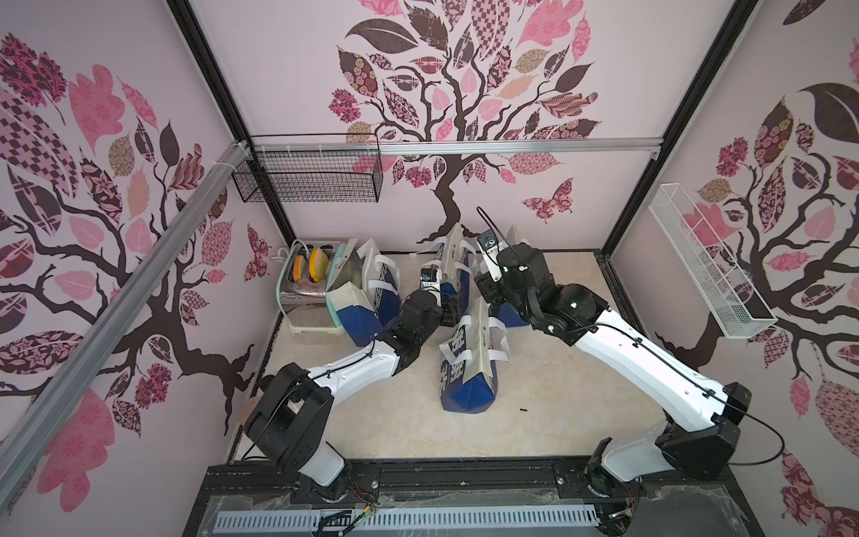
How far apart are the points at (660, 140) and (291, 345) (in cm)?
124.9
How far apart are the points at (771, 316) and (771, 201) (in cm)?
23.4
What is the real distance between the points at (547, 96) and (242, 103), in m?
0.805
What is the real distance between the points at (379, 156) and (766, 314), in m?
0.983
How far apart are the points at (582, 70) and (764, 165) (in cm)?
45.0
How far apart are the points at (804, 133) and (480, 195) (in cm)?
73.5
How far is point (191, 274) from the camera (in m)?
0.741
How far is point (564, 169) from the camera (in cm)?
101.9
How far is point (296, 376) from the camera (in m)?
0.467
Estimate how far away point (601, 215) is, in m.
1.160
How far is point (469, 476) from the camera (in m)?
0.778
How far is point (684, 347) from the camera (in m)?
0.901
